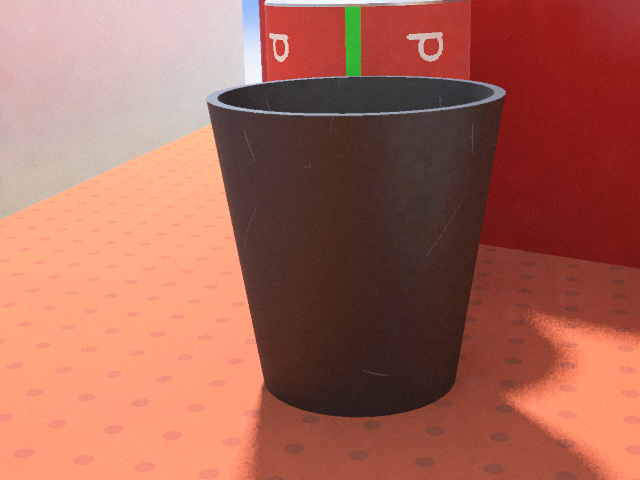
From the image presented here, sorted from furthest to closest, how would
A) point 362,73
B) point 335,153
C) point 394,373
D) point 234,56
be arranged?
point 234,56
point 362,73
point 394,373
point 335,153

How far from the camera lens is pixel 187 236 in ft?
1.456

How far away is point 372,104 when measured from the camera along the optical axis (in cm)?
30.5

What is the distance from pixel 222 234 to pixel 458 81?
18.5 centimetres

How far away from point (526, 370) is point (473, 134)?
84 mm

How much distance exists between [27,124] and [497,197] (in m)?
0.435

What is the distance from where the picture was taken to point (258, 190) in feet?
0.810

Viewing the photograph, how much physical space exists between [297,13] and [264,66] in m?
0.142

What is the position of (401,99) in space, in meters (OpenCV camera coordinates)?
(0.025, -0.044, 0.302)

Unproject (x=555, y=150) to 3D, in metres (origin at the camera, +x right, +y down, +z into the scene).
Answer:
(0.095, -0.036, 0.390)

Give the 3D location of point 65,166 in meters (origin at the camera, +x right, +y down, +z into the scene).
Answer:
(-0.205, -0.059, 0.781)

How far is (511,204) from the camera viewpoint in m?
0.407

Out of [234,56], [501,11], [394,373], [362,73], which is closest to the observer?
[394,373]

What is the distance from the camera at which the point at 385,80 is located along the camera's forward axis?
0.303m

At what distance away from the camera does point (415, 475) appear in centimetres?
23.3

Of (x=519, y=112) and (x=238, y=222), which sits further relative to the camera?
(x=519, y=112)

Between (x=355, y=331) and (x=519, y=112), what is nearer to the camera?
(x=355, y=331)

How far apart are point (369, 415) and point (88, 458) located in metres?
0.075

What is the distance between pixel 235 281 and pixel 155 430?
0.125m

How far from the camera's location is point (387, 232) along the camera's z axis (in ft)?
0.792

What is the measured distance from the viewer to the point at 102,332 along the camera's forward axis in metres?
0.330

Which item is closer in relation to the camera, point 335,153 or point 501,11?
point 335,153

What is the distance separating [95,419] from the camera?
10.49 inches
